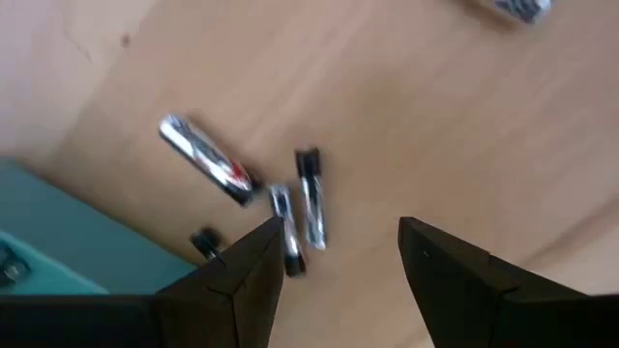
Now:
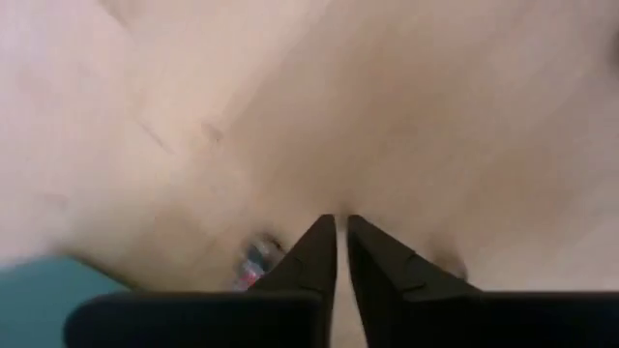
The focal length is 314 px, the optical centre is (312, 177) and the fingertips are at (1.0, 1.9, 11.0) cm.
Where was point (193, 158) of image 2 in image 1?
[111, 66]
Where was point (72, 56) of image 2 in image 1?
out of view
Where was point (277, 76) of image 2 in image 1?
out of view
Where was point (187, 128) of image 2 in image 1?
[106, 41]
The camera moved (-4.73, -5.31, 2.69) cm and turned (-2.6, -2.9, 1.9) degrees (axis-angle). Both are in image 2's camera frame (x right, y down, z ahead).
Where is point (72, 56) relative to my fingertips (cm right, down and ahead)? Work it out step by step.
Match in image 1: out of view, so can't triangulate
Estimated depth ≈ 11.3 cm
Right of the camera ≈ -8.8 cm
Down from the camera ≈ -4.4 cm
Offset = (right, down, depth) - fingertips = (-8.8, -4.4, 11.3) - (1.0, 1.9, 11.0) = (-9.8, -6.3, 0.3) cm
Between the fingers? no
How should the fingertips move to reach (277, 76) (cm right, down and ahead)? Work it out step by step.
Match in image 1: out of view, so can't triangulate
Estimated depth ≈ 9.8 cm
Right of the camera = (x - centre x) × depth / focal length = (277 - 312) × 9.8 / 314 = -1.1 cm
Down from the camera = (y - centre y) × depth / focal length = (76 - 177) × 9.8 / 314 = -3.2 cm
Offset = (right, down, depth) - fingertips = (-1.1, -3.2, 9.8) - (1.0, 1.9, 11.0) = (-2.1, -5.1, -1.2) cm
Between the fingers? no
